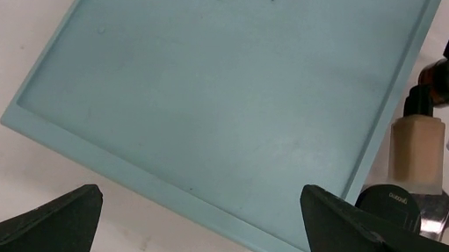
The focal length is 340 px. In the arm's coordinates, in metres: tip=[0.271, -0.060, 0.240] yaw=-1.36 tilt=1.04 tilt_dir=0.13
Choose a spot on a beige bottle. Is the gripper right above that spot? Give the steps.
Beige bottle: pixel (417, 148)
Where the gripper would land: (194, 197)
Error right in the image: about 0.198 m
Error up in the image: about 0.041 m
Image right, in the arm's axes = (cos(yaw), sin(yaw)) = (cos(-1.36), sin(-1.36)) = (0.209, -0.978)
Image up, in the arm's axes = (-sin(yaw), cos(yaw)) = (0.978, 0.209)
Move = error right * image right + error up * image up = 0.198 * (0.209, -0.978) + 0.041 * (0.978, 0.209) = (0.081, -0.185) m
Target = tip + move = (0.271, -0.060) + (0.081, -0.185) = (0.352, -0.245) m
Distance to move = sqrt(0.081^2 + (-0.185)^2) = 0.202 m
Lined up (within 0.02 m)? 0.202 >= 0.02, so no
